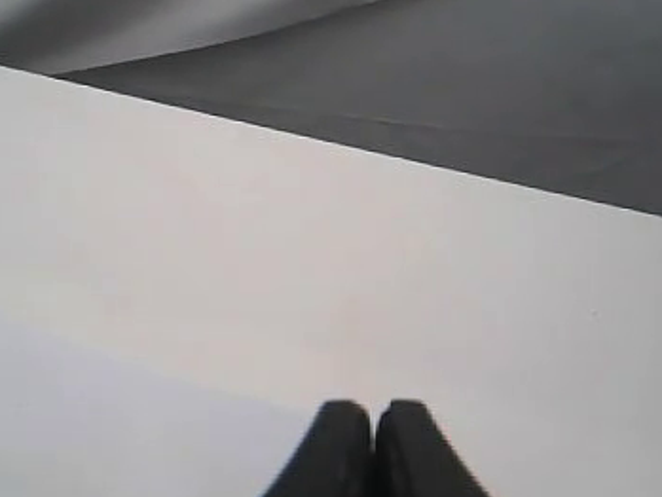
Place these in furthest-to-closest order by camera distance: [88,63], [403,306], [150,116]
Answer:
[88,63]
[150,116]
[403,306]

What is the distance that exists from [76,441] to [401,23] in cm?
63.1

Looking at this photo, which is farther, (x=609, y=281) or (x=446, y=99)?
(x=446, y=99)

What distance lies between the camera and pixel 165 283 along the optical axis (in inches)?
25.01

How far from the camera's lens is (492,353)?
576mm

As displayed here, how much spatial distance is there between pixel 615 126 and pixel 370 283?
1.547 feet

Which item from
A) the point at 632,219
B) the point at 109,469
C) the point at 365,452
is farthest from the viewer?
the point at 632,219

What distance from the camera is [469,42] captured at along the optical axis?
0.989 m

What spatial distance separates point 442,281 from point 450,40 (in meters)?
0.441

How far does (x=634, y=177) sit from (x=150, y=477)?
69.5 cm

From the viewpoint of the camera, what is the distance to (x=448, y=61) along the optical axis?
1014 millimetres

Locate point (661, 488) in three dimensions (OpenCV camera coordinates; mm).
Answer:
(175, 127, 493)

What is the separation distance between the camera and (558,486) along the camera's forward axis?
496 millimetres

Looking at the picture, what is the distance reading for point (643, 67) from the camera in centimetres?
92.9

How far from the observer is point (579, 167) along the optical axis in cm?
103.3

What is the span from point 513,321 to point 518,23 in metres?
0.455

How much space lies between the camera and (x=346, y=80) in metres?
1.084

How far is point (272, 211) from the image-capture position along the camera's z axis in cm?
70.1

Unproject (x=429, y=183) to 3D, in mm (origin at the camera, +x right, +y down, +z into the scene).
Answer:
(77, -51, 725)

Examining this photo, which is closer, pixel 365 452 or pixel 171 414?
pixel 365 452

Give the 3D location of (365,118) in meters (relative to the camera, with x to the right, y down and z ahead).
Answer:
(0.041, -0.154, 1.108)

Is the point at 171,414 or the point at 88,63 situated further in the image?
the point at 88,63

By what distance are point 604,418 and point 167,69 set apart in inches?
31.59
